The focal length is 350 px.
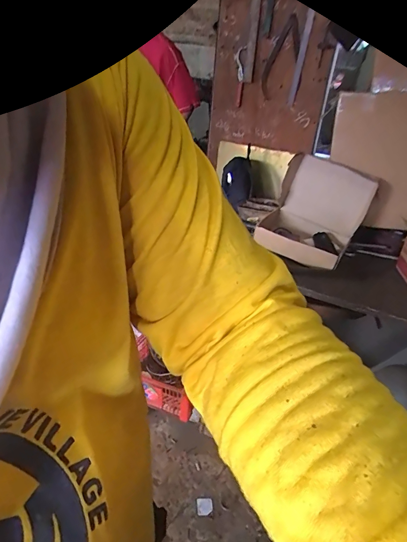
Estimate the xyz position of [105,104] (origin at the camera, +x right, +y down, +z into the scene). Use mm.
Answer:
(-51, -87, 185)

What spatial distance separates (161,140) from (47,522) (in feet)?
0.747

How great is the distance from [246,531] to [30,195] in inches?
52.33

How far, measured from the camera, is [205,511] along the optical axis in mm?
1162

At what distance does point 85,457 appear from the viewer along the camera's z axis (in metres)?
0.225

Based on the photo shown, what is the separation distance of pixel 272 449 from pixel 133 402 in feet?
0.548

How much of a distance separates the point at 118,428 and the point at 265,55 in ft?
5.661

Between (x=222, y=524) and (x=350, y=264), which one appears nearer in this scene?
(x=222, y=524)

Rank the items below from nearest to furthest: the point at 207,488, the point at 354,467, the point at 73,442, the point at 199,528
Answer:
the point at 354,467 → the point at 73,442 → the point at 199,528 → the point at 207,488

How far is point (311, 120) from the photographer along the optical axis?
166.6 centimetres

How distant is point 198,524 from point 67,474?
1.142 metres

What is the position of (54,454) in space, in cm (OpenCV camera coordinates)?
(-8.9, 11.0, 21.1)

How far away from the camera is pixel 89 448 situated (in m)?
0.228

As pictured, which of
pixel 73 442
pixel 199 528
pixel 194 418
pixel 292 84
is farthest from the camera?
pixel 292 84

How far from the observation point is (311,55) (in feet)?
4.843

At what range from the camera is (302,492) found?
13.1 cm

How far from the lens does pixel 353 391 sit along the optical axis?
0.155 meters

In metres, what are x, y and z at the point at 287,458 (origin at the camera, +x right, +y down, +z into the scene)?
(0.034, 0.076, 0.144)

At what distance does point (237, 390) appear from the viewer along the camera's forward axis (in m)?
0.183

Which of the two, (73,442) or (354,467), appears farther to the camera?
(73,442)

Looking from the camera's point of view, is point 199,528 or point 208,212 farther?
point 199,528

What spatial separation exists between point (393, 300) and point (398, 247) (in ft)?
0.580

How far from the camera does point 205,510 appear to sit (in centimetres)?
116.4
